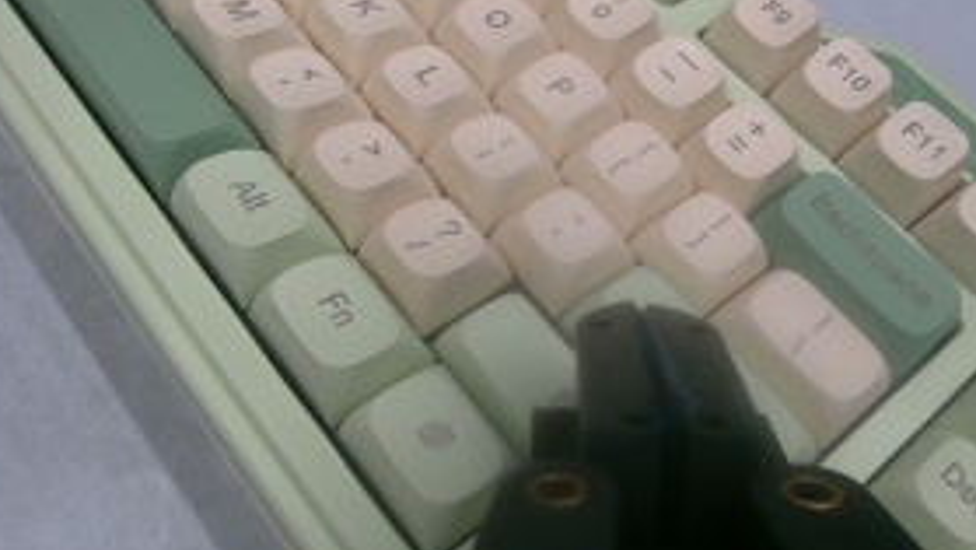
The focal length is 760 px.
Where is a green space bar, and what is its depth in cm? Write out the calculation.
Pixel: (173, 124)
Endpoints: (66, 72), (153, 7)
Span in the image = sqrt((153 - 66)**2 + (72 - 7)**2) = 109 px
True span ~ 1.8 cm
Distance = focal length * true span / span in the image = 760 * 1.8 / 109 = 12.6 cm
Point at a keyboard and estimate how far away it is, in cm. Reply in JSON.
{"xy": [393, 141], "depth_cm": 12.3}
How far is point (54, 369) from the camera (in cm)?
12.3
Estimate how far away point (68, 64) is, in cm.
12.6
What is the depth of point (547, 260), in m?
0.118
